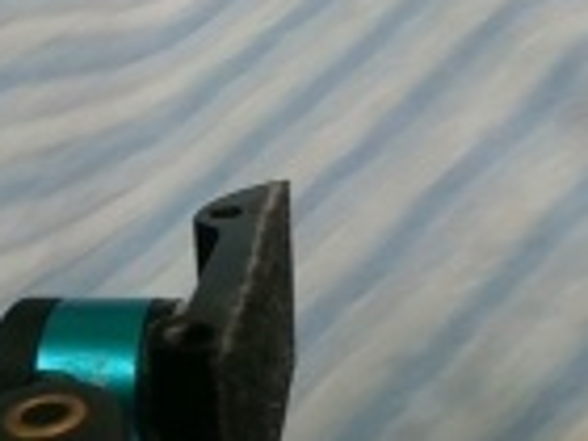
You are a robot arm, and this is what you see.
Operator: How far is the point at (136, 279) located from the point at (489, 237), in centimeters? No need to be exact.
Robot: 6 cm
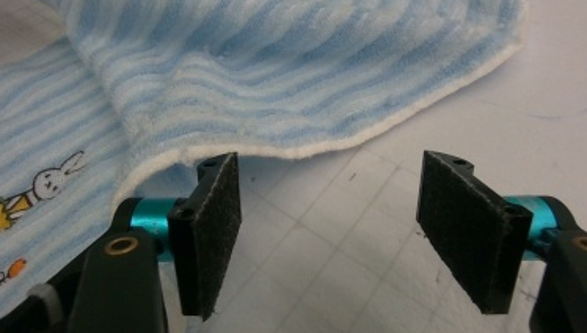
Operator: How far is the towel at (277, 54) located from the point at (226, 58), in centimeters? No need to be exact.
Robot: 3 cm
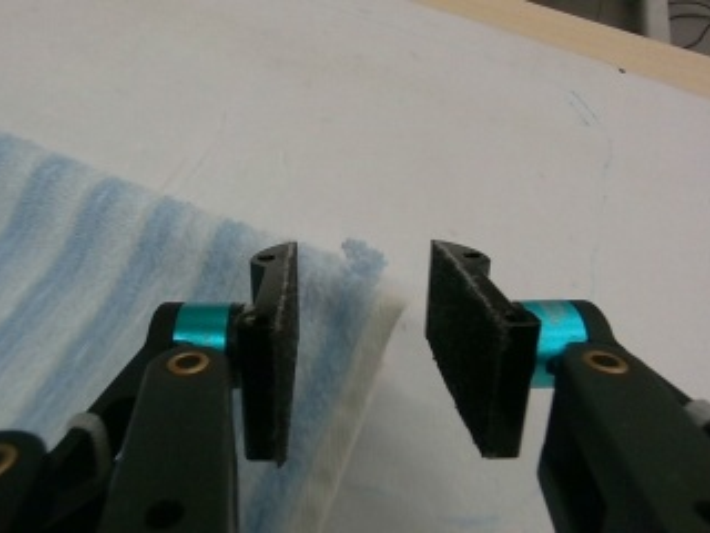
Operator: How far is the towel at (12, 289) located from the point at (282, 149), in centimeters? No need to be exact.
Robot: 9 cm
